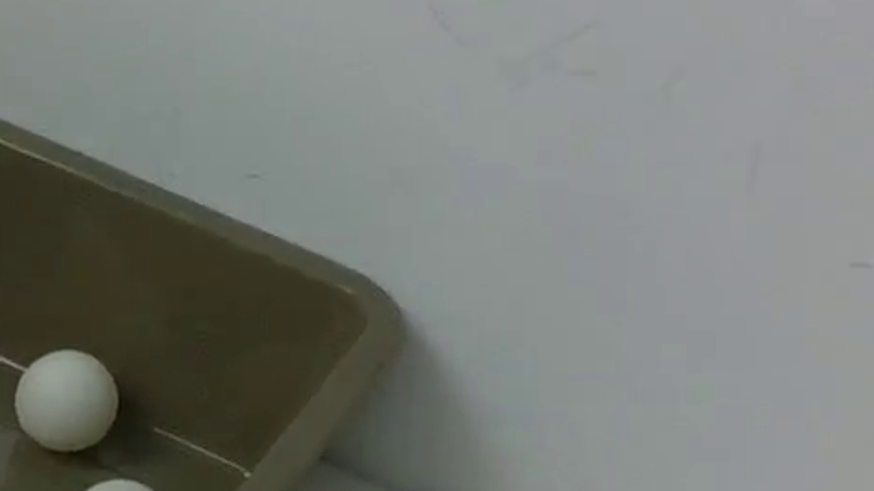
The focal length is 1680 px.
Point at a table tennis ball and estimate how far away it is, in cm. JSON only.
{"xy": [69, 397], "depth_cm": 64.9}
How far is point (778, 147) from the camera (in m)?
0.542
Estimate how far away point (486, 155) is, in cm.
58.9
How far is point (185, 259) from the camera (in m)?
0.650
